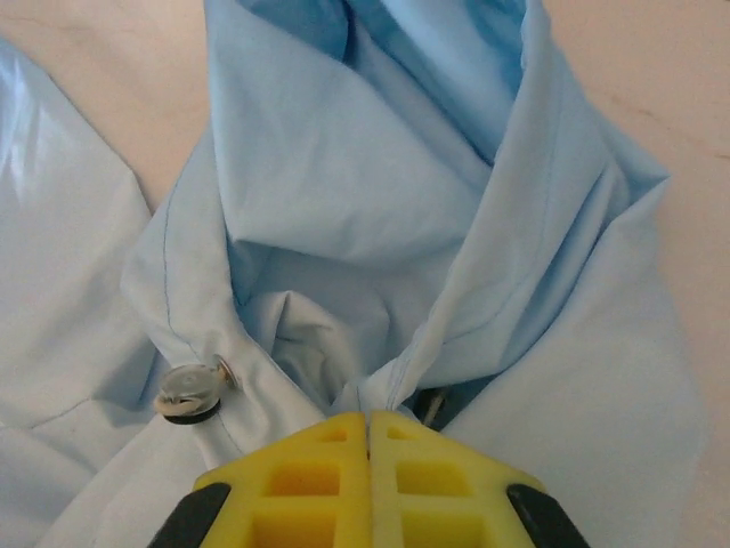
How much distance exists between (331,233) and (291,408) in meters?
0.06

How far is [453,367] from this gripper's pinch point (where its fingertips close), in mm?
57

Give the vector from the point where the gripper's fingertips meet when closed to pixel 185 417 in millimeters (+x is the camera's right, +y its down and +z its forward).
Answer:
(-52, 7, 32)

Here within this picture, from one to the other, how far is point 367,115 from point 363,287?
2.58 inches

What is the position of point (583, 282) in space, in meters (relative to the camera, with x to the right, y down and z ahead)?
(0.077, 0.003, 0.156)

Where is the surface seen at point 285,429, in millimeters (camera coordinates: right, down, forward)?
(-21, 43, 122)

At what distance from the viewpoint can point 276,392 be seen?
12.6 cm

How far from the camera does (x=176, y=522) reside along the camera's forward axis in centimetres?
5.6

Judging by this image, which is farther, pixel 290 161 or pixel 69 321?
pixel 69 321

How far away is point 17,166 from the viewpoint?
28.7 cm

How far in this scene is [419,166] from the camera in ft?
0.53

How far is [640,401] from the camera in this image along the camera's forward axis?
14.6 centimetres

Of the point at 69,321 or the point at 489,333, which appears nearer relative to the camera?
the point at 489,333

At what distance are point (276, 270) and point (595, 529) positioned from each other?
5.51 inches

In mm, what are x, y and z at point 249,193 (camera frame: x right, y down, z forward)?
(-40, -28, 156)

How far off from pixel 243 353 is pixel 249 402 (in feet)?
0.05

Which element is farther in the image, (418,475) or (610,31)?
(610,31)

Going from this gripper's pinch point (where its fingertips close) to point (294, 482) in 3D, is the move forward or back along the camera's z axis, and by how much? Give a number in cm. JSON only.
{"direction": "back", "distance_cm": 2.1}

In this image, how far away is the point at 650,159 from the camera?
17.7 centimetres

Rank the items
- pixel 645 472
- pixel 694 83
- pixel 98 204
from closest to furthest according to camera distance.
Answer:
pixel 645 472, pixel 694 83, pixel 98 204

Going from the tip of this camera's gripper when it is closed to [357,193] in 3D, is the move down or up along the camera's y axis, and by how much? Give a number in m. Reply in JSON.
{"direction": "up", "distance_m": 0.062}

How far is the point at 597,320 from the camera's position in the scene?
5.99 inches

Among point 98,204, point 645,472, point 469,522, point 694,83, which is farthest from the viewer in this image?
point 98,204

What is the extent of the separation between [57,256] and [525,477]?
0.27 metres

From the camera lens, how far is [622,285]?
157 mm

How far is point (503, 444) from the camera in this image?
14.0cm

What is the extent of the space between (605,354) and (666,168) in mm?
85
